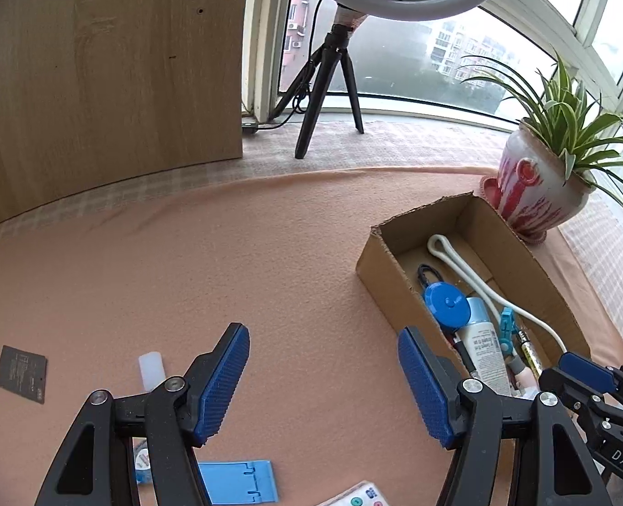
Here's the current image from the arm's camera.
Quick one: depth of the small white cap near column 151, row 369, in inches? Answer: approx. 7.3 inches
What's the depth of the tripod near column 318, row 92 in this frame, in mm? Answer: approx. 331 millimetres
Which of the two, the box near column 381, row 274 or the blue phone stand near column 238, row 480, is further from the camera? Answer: the box
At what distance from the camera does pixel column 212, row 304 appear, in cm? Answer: approx. 23.8 centimetres
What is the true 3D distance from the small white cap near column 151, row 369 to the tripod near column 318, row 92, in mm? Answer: approx. 364 millimetres
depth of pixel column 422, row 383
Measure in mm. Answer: approx. 82 millimetres
